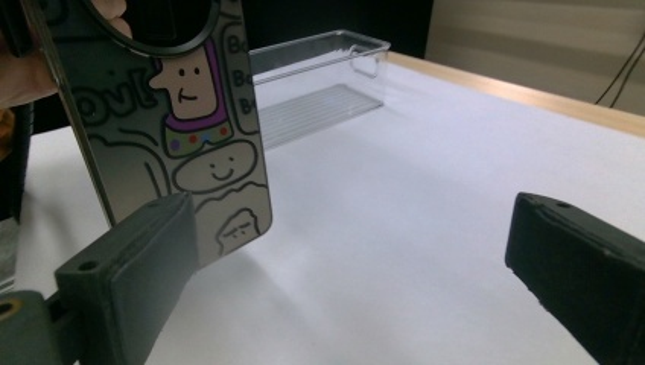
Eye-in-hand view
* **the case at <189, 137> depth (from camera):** 160 mm
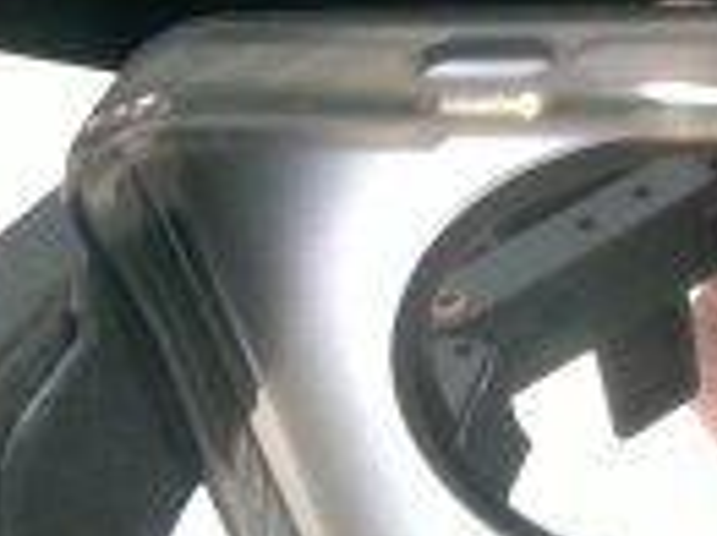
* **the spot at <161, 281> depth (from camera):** 77 mm
